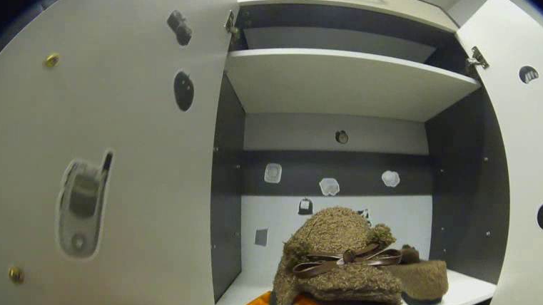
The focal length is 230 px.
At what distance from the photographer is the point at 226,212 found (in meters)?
0.39

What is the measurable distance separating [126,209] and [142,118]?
69 mm

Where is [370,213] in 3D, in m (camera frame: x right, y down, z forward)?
(0.228, 0.152, 0.469)

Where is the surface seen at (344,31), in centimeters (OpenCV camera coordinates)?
(15.9, -32.7, 44.0)

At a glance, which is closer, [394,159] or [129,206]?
[129,206]

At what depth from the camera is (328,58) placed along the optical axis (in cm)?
34.1

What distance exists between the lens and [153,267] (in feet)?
0.42

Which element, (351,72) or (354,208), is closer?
(351,72)

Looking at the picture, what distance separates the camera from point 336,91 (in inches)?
17.35

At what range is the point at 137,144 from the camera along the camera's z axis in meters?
0.13

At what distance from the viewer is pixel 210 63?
0.25 m

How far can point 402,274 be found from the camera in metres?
0.27

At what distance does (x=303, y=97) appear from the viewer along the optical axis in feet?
1.56

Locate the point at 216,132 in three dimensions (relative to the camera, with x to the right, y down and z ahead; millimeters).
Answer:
(-87, -38, 354)

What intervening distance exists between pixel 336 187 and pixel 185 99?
0.40 metres

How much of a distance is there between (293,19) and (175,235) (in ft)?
1.63

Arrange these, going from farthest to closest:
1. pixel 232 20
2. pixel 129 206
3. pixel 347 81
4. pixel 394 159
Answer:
pixel 394 159
pixel 347 81
pixel 232 20
pixel 129 206

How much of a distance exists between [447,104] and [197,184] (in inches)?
21.19

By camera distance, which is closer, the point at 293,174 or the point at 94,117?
the point at 94,117

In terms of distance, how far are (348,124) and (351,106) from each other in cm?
5.4

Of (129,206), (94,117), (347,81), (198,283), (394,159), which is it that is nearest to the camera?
(94,117)

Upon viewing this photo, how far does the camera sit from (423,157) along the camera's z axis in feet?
1.61

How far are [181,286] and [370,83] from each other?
46.4 centimetres
